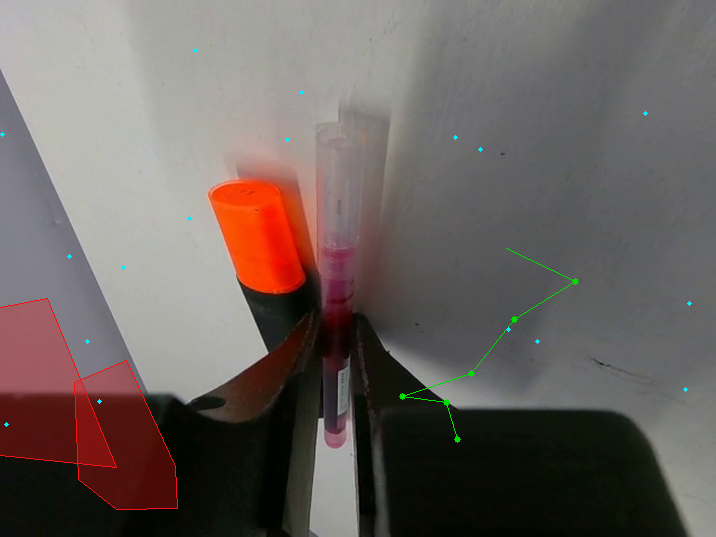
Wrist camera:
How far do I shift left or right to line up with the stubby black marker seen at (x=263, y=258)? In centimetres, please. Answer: 2.2 left
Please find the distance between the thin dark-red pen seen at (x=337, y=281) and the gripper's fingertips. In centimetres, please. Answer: 2.7
